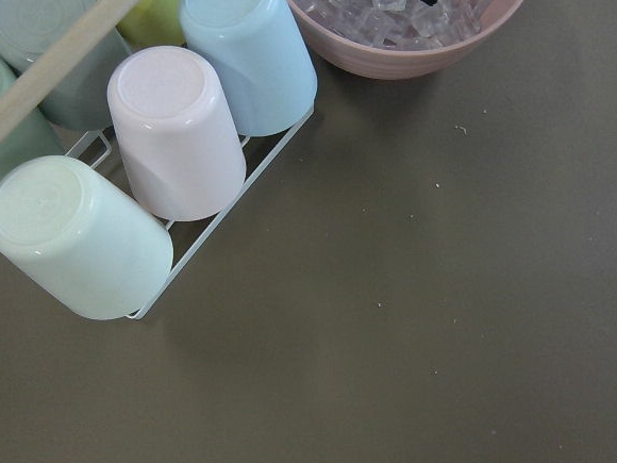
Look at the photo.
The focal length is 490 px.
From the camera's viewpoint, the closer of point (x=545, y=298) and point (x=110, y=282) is point (x=110, y=282).
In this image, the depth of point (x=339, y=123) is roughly 16.6 inches.
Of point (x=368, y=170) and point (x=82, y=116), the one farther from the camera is point (x=368, y=170).
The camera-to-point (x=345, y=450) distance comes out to 14.3 inches.
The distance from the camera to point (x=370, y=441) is 14.3 inches.
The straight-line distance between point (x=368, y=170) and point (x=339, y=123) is 1.9 inches.
